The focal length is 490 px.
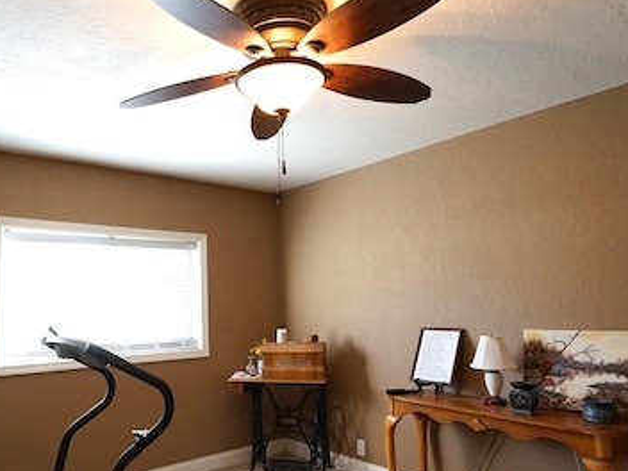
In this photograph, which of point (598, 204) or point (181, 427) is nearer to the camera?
point (598, 204)

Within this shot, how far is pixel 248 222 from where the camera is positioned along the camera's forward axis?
447 cm

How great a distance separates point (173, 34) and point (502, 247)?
234 centimetres

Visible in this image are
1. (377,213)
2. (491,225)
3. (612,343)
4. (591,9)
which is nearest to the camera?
(591,9)

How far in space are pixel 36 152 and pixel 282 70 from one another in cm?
233

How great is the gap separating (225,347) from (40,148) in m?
2.17

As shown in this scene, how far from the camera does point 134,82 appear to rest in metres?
2.30

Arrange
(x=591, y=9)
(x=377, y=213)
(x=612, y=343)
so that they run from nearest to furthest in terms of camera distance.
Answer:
1. (x=591, y=9)
2. (x=612, y=343)
3. (x=377, y=213)

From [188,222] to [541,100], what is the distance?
2.60m

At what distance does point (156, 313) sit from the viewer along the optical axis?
3.78 m

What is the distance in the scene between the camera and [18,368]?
2903 mm

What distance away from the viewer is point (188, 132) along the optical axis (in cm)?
299

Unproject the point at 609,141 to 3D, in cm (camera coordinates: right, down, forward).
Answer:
(152, -48, 290)

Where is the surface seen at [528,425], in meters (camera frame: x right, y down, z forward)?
(1.06, 0.97, 2.62)

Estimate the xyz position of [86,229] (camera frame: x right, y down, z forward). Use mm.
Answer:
(-1692, -48, 3375)

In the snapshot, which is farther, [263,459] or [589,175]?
[263,459]

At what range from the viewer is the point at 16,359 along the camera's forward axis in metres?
2.98

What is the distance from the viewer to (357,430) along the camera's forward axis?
12.7ft

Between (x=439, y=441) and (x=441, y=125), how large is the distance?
2.08 metres

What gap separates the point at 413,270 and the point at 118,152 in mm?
2260

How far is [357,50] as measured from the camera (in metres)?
2.23

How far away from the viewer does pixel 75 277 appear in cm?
334
